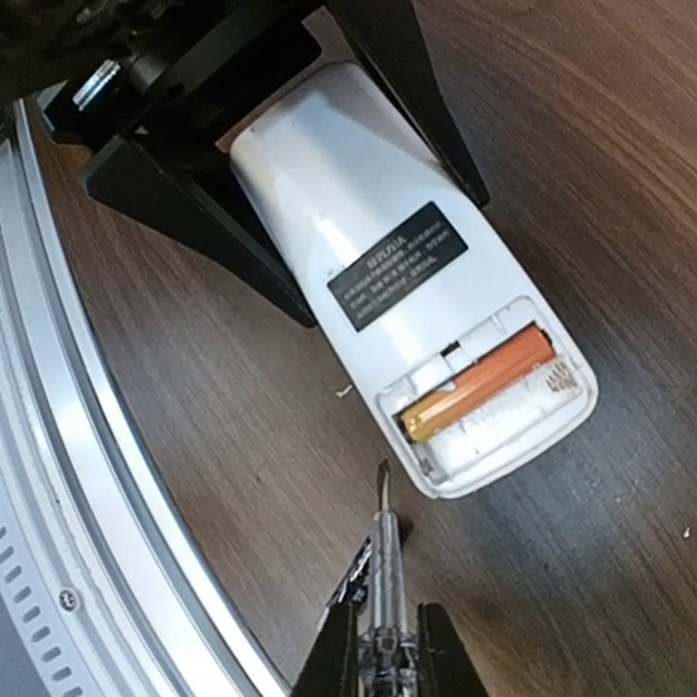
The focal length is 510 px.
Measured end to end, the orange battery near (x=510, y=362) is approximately 4.3 centimetres.
